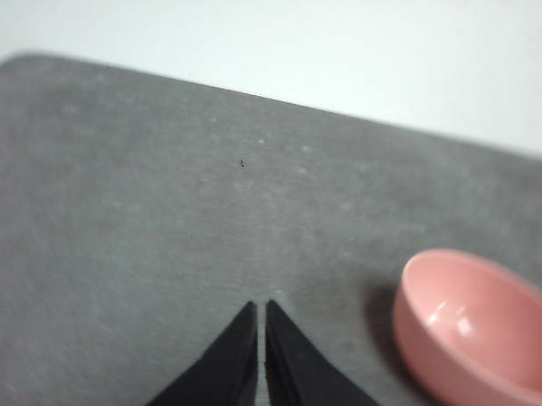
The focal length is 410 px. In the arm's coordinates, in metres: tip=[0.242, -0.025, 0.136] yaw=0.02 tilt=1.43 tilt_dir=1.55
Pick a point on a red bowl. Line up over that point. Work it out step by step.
Red bowl: pixel (470, 332)
Going straight down, the gripper lands: below the image
Error right in the image ~ 0.187 m
Error up in the image ~ 0.132 m
Image right, in the arm's axes = (cos(yaw), sin(yaw)) = (cos(0.02), sin(0.02)) = (1.000, 0.020)
Image up, in the arm's axes = (-sin(yaw), cos(yaw)) = (-0.020, 1.000)
Move = error right * image right + error up * image up = 0.187 * (1.000, 0.020) + 0.132 * (-0.020, 1.000) = (0.184, 0.136) m
Target = tip + move = (0.242, -0.025) + (0.184, 0.136) = (0.426, 0.111) m
Length of the move = sqrt(0.184**2 + 0.136**2) = 0.229 m
Lined up before the move (within 0.02 m)? 0.229 >= 0.02, so no
